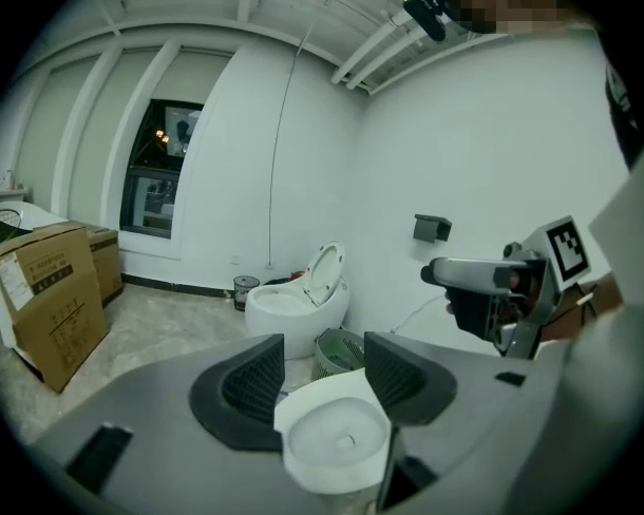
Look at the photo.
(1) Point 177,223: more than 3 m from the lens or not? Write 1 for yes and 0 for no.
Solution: 0
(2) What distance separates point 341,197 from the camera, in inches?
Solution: Approx. 64.9 in.
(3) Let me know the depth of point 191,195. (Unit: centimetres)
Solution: Approx. 108.9 cm.
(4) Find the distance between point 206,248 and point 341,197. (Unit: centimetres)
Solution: Approx. 143.3 cm.
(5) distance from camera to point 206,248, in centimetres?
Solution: Approx. 126.6 cm.
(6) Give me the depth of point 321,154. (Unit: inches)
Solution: Approx. 56.4 in.
